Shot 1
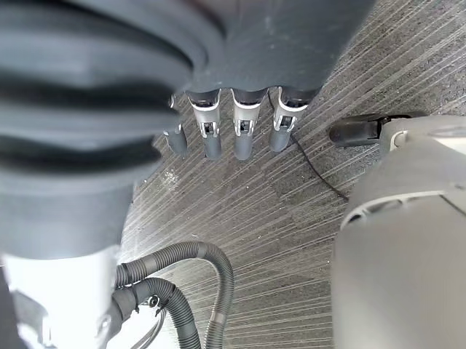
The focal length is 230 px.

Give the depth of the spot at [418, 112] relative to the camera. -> 48.4 centimeters
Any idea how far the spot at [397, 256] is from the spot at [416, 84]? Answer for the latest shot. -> 53.4 centimeters
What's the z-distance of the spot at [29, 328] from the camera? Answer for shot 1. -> 8.7 centimeters
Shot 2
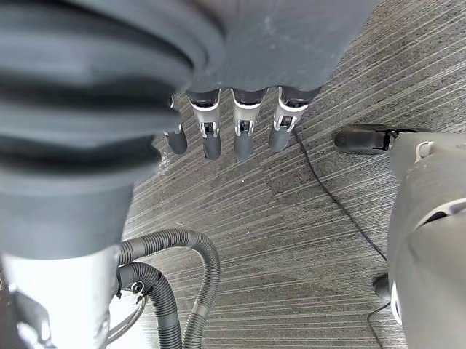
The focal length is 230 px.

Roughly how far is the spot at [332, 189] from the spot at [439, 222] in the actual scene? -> 47.2 centimeters
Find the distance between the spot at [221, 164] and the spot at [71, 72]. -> 71.2 centimeters
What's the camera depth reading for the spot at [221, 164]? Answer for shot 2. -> 75.3 centimeters
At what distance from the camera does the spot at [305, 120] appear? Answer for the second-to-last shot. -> 60.5 centimeters
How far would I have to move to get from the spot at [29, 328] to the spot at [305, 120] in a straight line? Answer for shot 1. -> 63.8 centimeters
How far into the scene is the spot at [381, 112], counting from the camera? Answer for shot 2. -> 51.8 centimeters
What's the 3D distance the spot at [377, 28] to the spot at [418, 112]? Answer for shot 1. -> 19.8 centimeters
